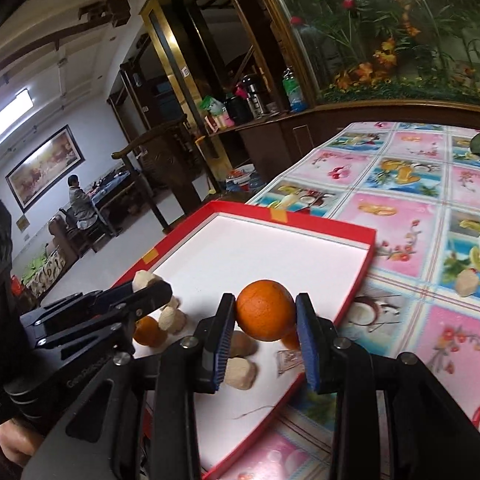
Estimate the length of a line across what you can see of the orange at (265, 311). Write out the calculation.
Actual size ~ 3.3 cm
Endpoints: (264, 279), (267, 341)
Size in the image = sqrt((267 - 264)**2 + (341 - 279)**2) = 62 px
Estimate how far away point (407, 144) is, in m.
0.38
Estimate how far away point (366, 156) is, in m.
0.40
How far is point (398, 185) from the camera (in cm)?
28.9
